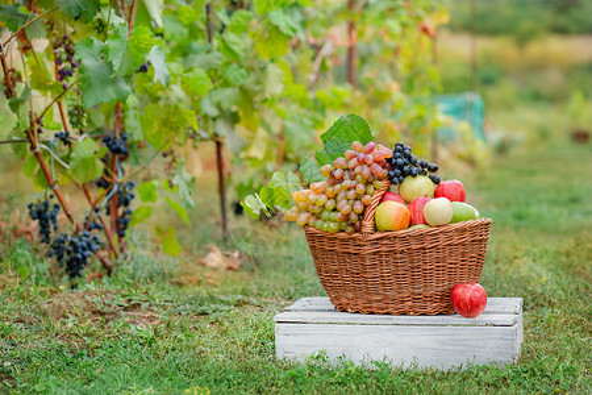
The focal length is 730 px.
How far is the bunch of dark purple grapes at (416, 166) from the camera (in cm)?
281.6
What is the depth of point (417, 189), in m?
2.824
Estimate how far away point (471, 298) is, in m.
2.623
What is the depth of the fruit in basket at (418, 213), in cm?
272.5
